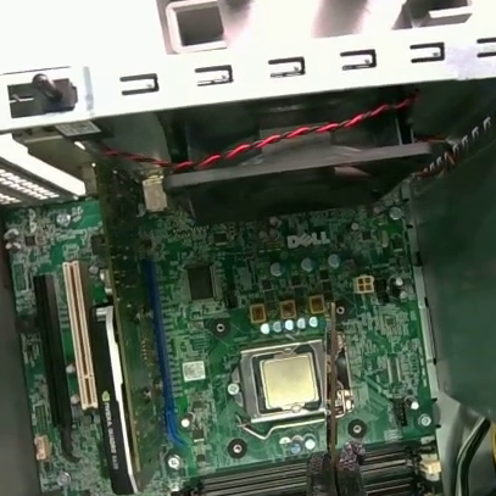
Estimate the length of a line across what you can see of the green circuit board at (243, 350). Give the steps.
Physical size ≈ 24.3 cm
Opposite edges: (27, 381), (421, 325)
Size in pixels = √((421 - 27)² + (381 - 325)²) = 398 px
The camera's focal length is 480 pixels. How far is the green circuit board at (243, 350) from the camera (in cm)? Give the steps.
Depth = focal length × physical size / size in pixels = 480 × 24.3 / 398 = 29.3 cm
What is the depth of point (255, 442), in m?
0.30
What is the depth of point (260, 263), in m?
0.30
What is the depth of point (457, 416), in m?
0.32
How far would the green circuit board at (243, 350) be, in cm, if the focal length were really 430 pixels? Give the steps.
Depth = focal length × physical size / size in pixels = 430 × 24.3 / 398 = 26.3 cm
